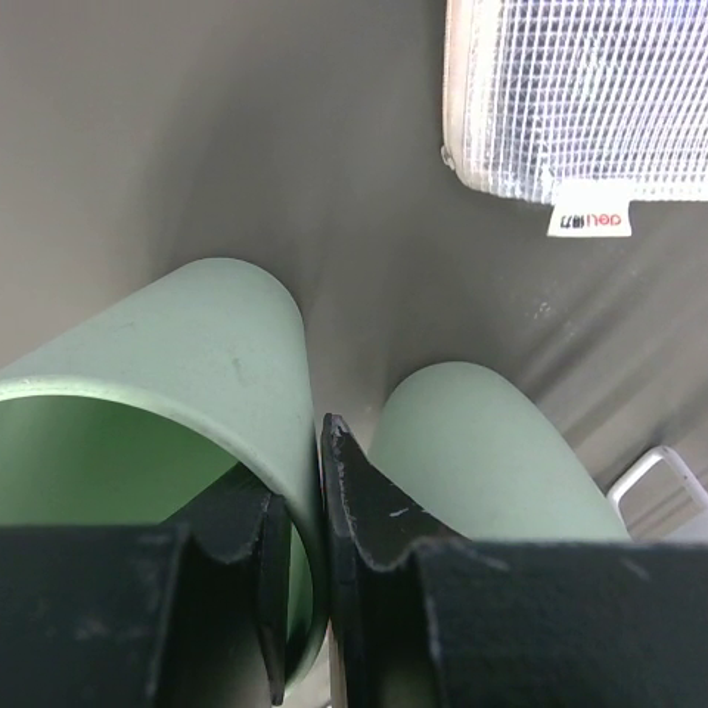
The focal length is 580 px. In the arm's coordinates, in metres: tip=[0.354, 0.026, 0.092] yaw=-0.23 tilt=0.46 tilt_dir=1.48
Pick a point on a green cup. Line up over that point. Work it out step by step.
Green cup: at (108, 427)
Spot straight below the gripper: (323, 325)
Offset right in the picture ≈ -0.056 m
Offset up in the picture ≈ -0.003 m
Picture right, in the arm's axes = (cos(yaw), sin(yaw)) = (cos(-0.23), sin(-0.23)) = (0.974, -0.228)
Picture up, in the arm's axes = (-sin(yaw), cos(yaw)) = (0.228, 0.974)
Move = offset right × picture right + offset up × picture up = -0.056 × (0.974, -0.228) + (-0.003) × (0.228, 0.974) = (-0.055, 0.010) m
New position = tip + move = (0.354, 0.026) + (-0.055, 0.010) = (0.299, 0.036) m
Distance to move = √((-0.055)² + 0.010²) = 0.056 m
Already lined up (within 0.02 m)? 0.056 ≥ 0.02, so no
